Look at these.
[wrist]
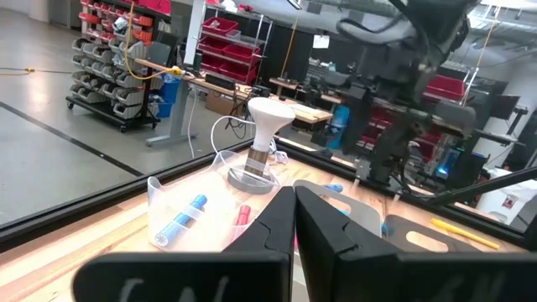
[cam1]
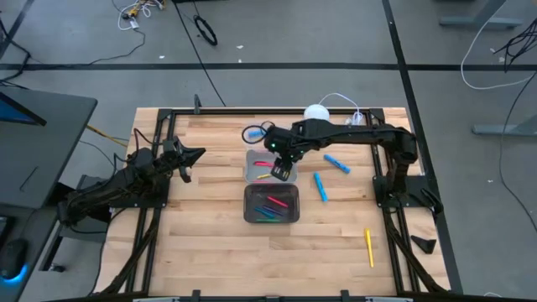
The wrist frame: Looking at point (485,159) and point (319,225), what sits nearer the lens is point (319,225).
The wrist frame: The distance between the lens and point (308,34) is 4.32 m.
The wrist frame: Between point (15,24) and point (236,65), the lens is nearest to point (236,65).
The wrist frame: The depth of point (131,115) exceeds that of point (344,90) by 2.62 m.
